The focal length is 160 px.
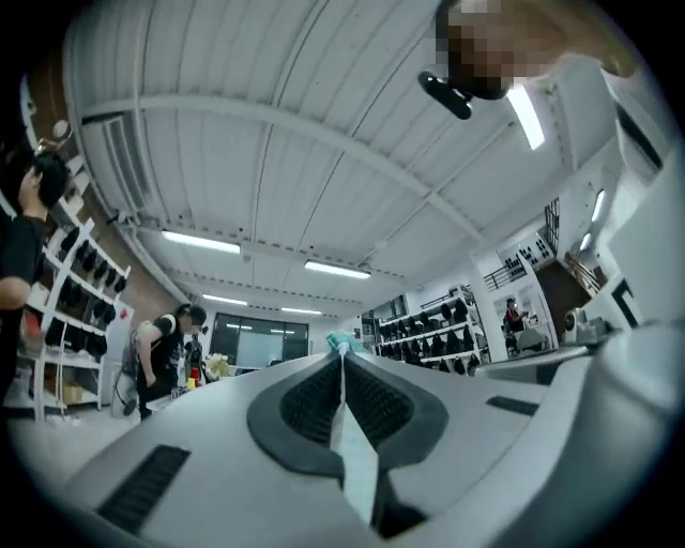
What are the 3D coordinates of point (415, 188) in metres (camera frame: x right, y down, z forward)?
(0.830, -0.957, 1.587)

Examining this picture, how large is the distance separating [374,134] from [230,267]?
3.549 metres

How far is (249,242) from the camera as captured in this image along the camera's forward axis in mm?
2479

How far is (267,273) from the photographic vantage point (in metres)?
3.472

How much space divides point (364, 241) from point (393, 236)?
0.498 m

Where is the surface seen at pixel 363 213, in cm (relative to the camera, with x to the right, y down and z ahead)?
(31.5, -86.5, 219.0)

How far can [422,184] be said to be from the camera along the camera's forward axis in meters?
1.555

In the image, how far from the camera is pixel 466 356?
1910 mm

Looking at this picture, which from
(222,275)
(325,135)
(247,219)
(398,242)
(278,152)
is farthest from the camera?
(222,275)

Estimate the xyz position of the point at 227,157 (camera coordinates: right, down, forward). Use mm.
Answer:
(-1229, -1271, 1318)

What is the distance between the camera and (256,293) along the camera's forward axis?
405.7 centimetres

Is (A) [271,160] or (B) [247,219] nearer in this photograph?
(A) [271,160]

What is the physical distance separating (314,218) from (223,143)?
144.9cm

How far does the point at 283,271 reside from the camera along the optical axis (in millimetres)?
3433

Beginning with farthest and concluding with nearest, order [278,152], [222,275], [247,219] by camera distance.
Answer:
[222,275] → [247,219] → [278,152]

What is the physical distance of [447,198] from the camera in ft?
6.279

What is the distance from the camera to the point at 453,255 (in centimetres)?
294.7

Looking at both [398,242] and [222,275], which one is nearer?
[398,242]

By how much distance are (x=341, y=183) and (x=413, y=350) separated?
296.2cm

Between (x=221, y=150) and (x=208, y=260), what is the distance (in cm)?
250.4

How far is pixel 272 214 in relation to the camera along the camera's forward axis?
209.9cm

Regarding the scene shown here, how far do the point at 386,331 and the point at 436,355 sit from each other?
1.273m

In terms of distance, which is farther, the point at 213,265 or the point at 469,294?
the point at 213,265
